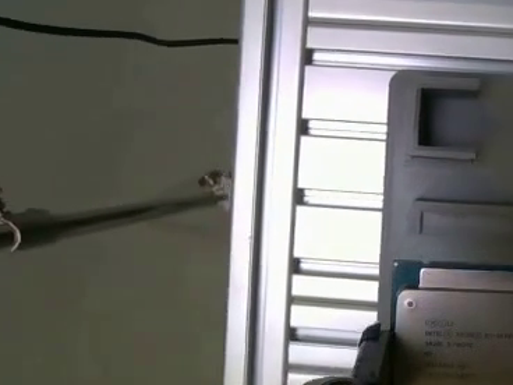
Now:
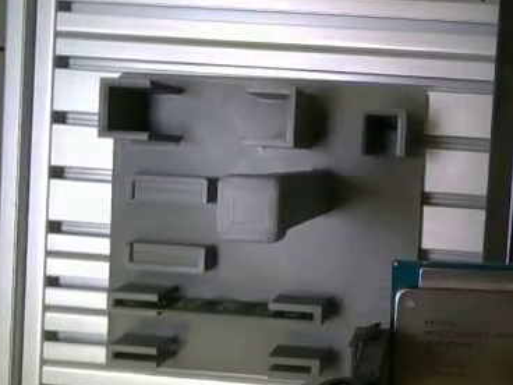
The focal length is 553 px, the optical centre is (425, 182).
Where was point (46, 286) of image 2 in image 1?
[290, 340]
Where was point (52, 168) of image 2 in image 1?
[297, 191]
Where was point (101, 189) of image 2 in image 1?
[363, 218]
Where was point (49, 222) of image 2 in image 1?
[293, 259]
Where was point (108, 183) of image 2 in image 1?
[375, 211]
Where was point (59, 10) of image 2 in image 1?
out of view
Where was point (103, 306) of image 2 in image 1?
hidden
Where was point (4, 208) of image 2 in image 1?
[237, 241]
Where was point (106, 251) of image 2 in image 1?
[368, 296]
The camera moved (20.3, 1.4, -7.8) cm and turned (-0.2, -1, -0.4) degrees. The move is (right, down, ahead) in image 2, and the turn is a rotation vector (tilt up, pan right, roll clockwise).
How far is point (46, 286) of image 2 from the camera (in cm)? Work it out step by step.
Same point in image 1: (290, 340)
Lens distortion: small
Corrected for the turn = (290, 340) rotated by (0.2, 1, 0.4) degrees = (299, 336)
Parallax in x = 299 - 46 = 253 px
Pixels from centre = 299 - 425 = -126 px
Depth = (focal length * move right - pixels from centre * move ahead) / parallax = (553 * 20.3 - (-126) * (-7.8)) / 253 = (11225.9 - 982.8) / 253 = 10243.1 / 253 = 40.5 cm
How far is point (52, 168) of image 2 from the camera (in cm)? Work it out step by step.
Same point in image 1: (297, 191)
Lens distortion: too large to triangulate
Depth by eye ~ 39.6 cm
